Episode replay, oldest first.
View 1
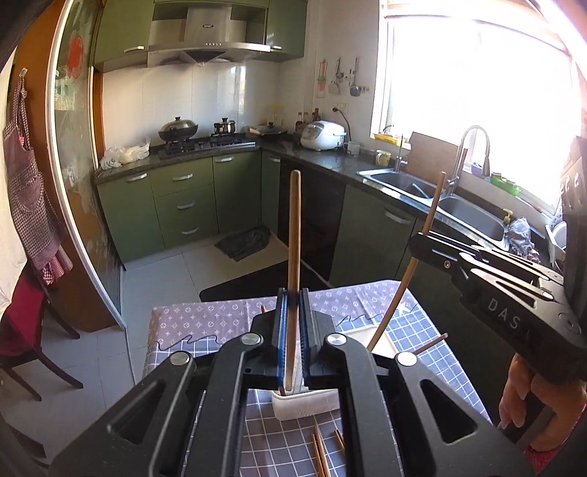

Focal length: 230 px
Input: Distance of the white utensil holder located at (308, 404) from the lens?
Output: About 0.20 m
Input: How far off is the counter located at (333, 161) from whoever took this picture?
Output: About 1.28 m
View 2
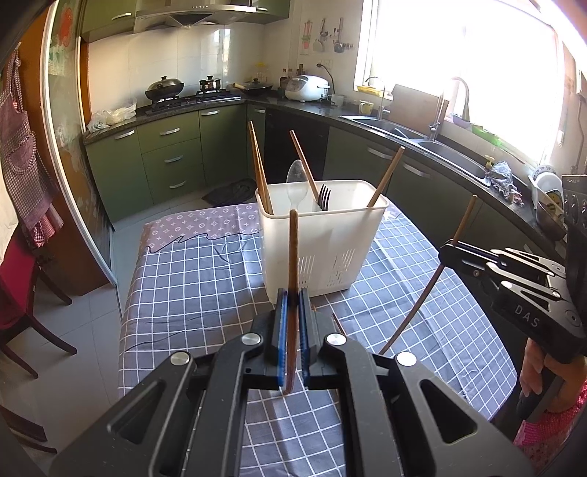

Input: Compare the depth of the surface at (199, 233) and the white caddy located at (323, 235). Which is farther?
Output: The surface at (199, 233)
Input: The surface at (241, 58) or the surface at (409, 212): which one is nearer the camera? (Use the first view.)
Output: The surface at (409, 212)
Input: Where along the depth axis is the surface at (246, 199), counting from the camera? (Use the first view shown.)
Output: About 1.83 m
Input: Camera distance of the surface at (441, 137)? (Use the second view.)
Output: About 1.03 m
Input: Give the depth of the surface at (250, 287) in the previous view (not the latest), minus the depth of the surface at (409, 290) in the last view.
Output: 1.14 m
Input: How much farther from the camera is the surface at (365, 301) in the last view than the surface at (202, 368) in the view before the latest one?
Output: 0.26 m
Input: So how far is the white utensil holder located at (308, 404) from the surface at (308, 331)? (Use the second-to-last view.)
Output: About 0.19 m
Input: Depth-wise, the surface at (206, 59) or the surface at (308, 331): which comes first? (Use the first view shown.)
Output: The surface at (308, 331)
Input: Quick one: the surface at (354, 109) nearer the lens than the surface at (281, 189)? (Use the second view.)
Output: No
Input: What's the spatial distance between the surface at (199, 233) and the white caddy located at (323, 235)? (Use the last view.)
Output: About 0.28 m
